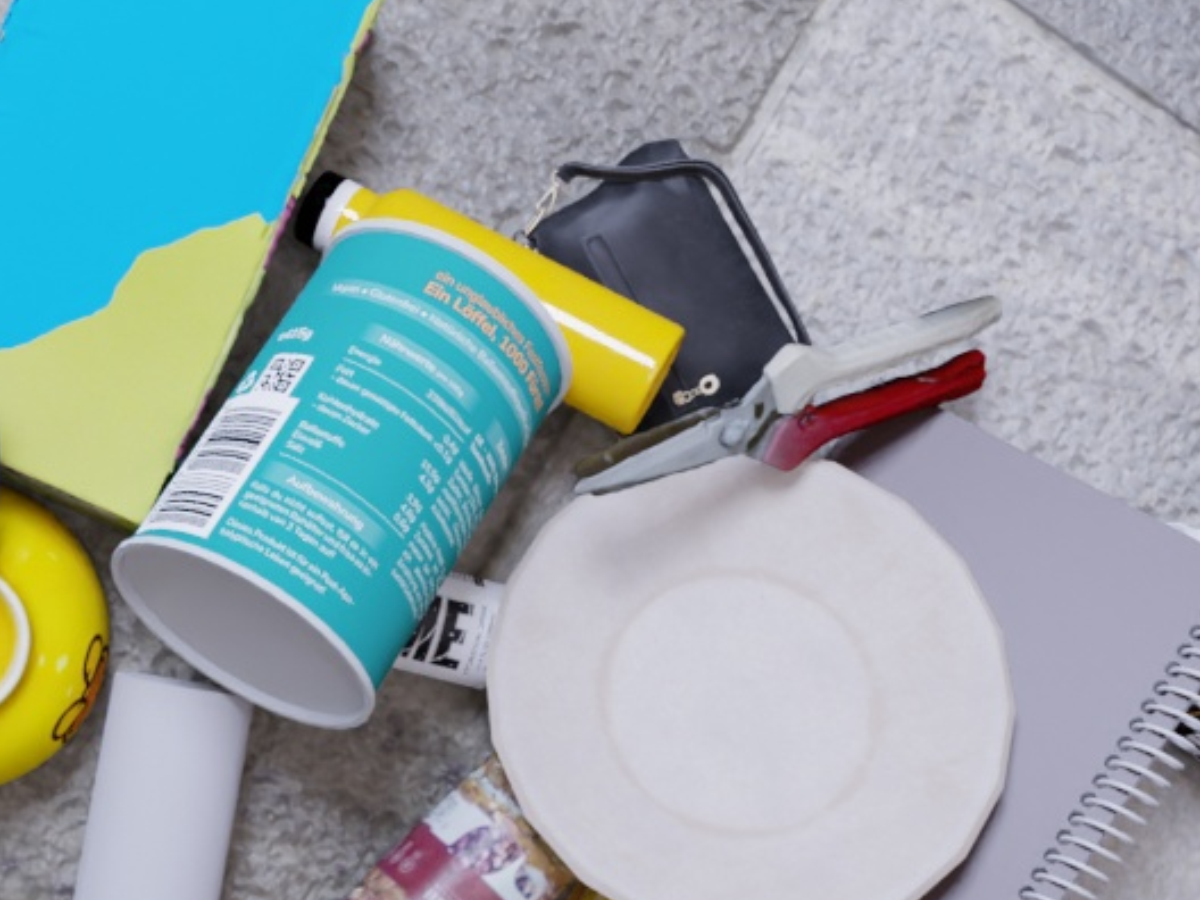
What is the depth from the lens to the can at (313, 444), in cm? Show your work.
Edge pixels: (483, 255), (214, 681)
True size parallel to the image plane ≈ 17.2 cm
Apparent size = √((483 - 214)² + (681 - 255)²) = 504 px
Focal length ≈ 2090 px
Distance from the camera = focal length · true size / apparent size = 2090 · 17.2 / 504 = 71.3 cm
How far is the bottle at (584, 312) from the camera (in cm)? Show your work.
Edge pixels: (305, 200), (661, 384)
True size parallel to the image plane ≈ 14.6 cm
Apparent size = √((661 - 305)² + (384 - 200)²) = 401 px
Distance from the camera = focal length · true size / apparent size = 2090 · 14.6 / 401 = 76.1 cm
